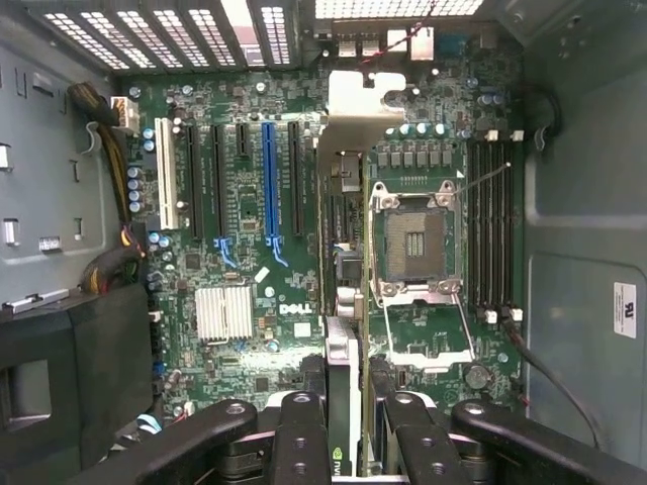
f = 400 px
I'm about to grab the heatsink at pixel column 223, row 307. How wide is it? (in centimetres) Approx. 4.5 cm.
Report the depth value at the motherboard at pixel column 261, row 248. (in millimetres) Approx. 325 mm.
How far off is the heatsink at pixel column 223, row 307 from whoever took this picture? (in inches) Approx. 12.7 in.
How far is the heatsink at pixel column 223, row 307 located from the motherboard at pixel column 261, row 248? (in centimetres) Approx. 5.7 cm.
